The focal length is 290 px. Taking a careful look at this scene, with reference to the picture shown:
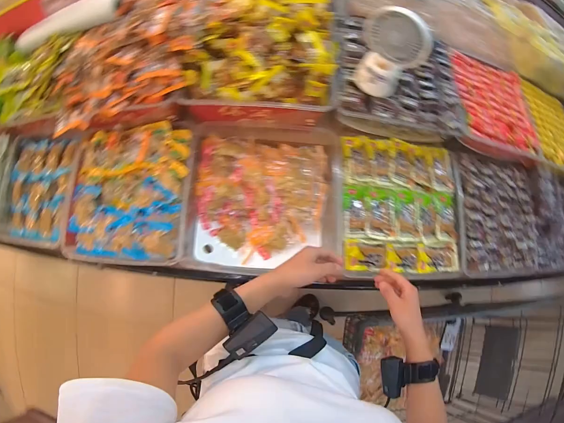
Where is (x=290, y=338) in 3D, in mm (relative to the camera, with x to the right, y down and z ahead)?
(13, 198, 419)

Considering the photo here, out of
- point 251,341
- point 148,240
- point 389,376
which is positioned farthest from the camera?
point 148,240

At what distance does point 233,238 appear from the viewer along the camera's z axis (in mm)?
596

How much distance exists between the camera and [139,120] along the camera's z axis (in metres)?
0.546

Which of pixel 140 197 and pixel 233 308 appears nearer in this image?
pixel 233 308

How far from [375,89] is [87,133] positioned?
0.633 meters

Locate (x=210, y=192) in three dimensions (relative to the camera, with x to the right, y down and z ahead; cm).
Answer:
(-14.4, -3.8, 57.2)

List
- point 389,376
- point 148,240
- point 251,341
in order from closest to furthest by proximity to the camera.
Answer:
1. point 251,341
2. point 389,376
3. point 148,240

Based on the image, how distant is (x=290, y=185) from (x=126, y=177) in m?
0.360

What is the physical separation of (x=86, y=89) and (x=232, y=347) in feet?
1.880

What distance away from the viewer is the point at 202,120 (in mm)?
564

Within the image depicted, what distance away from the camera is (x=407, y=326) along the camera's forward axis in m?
0.398

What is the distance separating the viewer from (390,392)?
0.368 meters

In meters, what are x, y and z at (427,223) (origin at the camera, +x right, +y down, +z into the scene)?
(0.314, 0.026, 0.569)

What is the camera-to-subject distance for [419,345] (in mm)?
377

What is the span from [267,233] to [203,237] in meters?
0.134

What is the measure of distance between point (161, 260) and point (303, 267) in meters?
0.298

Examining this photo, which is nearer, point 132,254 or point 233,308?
point 233,308

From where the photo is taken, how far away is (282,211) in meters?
0.602

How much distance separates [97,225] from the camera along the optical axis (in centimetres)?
52.9

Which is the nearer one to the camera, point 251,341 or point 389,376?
point 251,341

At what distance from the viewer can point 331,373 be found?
35.4 centimetres

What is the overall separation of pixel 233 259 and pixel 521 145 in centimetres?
77.8
